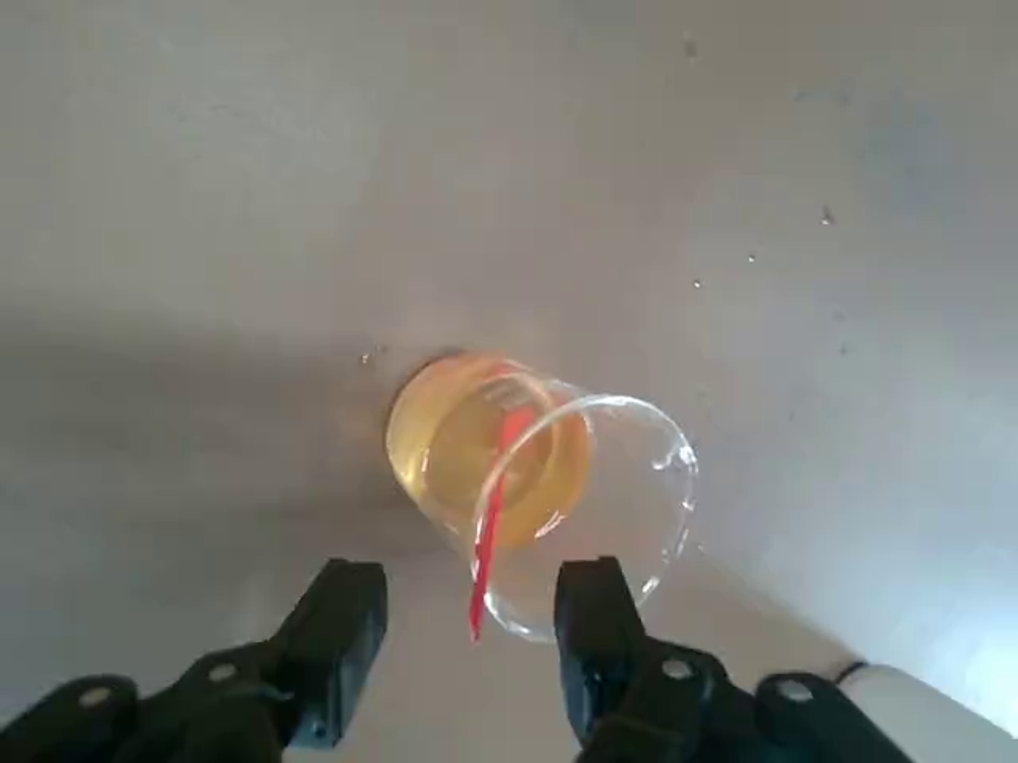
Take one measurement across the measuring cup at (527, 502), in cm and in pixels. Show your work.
Physical size ≈ 11.2 cm
Opposite edges: (389, 460), (681, 549)
Size in the image = √((681 - 389)² + (549 - 460)²) = 305 px
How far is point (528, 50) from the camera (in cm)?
23.5
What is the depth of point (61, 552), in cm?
20.4
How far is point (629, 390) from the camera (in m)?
0.29
